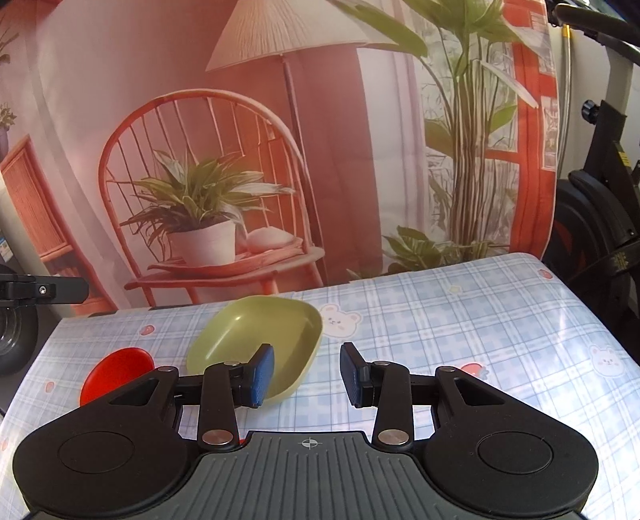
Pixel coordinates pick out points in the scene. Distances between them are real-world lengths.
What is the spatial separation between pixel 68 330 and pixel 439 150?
80.1 centimetres

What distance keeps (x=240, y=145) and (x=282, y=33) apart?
19.7cm

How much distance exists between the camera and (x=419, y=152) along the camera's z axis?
44.8 centimetres

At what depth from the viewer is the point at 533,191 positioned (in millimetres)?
445

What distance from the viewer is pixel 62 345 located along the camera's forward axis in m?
0.435

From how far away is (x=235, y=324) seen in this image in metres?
0.376

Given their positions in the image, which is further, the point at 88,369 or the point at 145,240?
the point at 145,240

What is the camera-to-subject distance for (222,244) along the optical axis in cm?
55.6

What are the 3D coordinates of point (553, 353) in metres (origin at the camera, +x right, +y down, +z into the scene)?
(0.277, 0.083, 0.244)

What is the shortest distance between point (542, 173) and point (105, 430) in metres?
0.672

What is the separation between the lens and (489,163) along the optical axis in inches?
17.19

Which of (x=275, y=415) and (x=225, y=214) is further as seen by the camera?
(x=225, y=214)

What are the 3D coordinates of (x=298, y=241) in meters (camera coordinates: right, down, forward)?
(-0.017, -0.072, 0.566)

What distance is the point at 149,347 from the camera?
395mm

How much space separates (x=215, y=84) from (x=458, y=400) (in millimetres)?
489

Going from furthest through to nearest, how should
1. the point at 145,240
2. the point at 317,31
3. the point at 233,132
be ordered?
1. the point at 145,240
2. the point at 233,132
3. the point at 317,31

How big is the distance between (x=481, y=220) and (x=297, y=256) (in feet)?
1.246

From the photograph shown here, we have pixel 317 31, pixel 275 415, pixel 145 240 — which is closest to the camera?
pixel 275 415

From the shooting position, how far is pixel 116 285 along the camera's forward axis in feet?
2.049

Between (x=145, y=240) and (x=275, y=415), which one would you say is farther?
(x=145, y=240)

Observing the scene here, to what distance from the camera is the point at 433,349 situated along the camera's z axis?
30.1 cm

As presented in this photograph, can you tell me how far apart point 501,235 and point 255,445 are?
637 millimetres

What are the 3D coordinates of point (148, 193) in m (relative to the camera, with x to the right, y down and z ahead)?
(-0.297, -0.161, 0.488)
